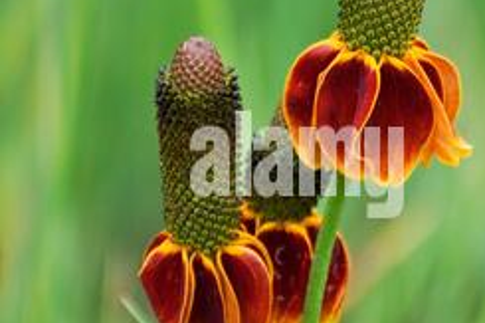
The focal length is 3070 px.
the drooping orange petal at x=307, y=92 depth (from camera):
35.7 centimeters
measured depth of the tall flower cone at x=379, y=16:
35.7 centimeters
